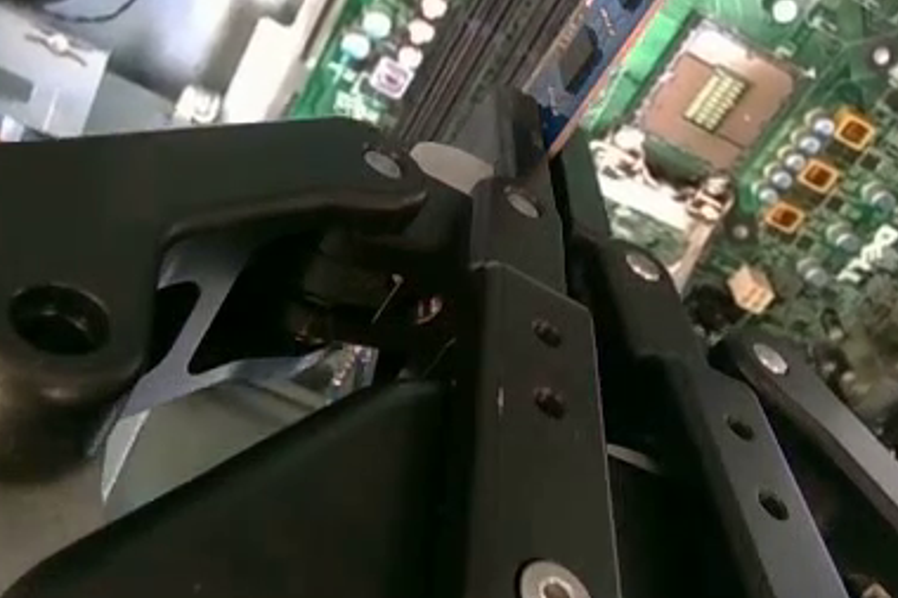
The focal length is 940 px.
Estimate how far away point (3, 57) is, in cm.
25.0
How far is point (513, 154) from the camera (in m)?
0.140
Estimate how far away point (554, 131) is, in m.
0.150
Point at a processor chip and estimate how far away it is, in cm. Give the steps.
Location: (717, 98)
Endpoints: (686, 151), (749, 49)
Size in the image = √((749 − 686)² + (151 − 49)²) = 120 px
Physical size ≈ 3.9 cm
Depth = focal length × physical size ÷ size in the image = 940 × 3.9 ÷ 120 = 30.6 cm
